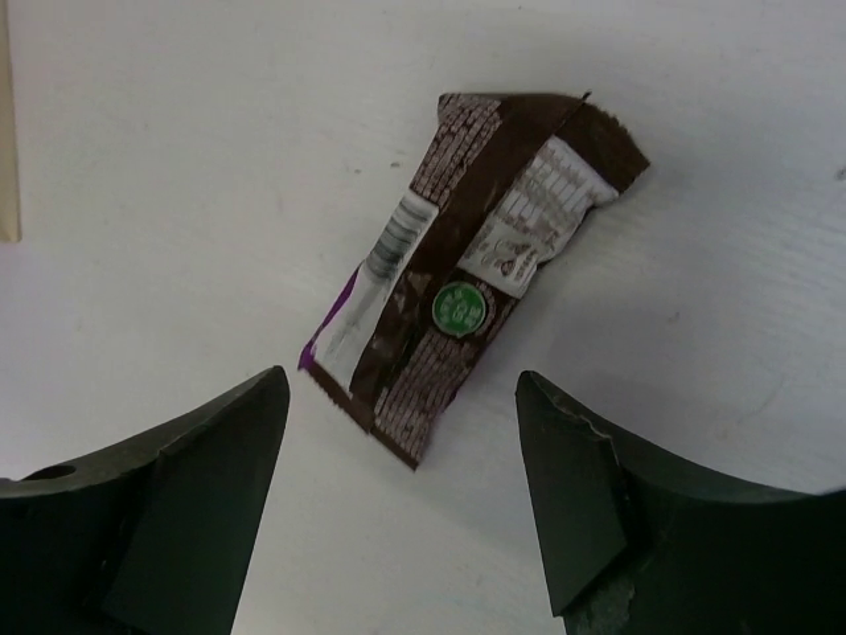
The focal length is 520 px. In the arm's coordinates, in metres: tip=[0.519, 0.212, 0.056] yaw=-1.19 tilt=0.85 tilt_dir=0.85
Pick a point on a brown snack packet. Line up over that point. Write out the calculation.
Brown snack packet: pixel (516, 168)
Where the gripper would land: (427, 370)
Error right in the image ≈ 0.030 m
Error up in the image ≈ 0.059 m
Image right, in the arm's axes = (cos(yaw), sin(yaw)) = (cos(-1.19), sin(-1.19)) = (0.372, -0.928)
Image up, in the arm's axes = (-sin(yaw), cos(yaw)) = (0.928, 0.372)
Move = error right × image right + error up × image up = 0.030 × (0.372, -0.928) + 0.059 × (0.928, 0.372) = (0.066, -0.006) m
New position = tip + move = (0.519, 0.212) + (0.066, -0.006) = (0.585, 0.206) m
Distance to move = √(0.066² + (-0.006)²) = 0.066 m
Lined up before the move (within 0.02 m)? 0.066 ≥ 0.02, so no
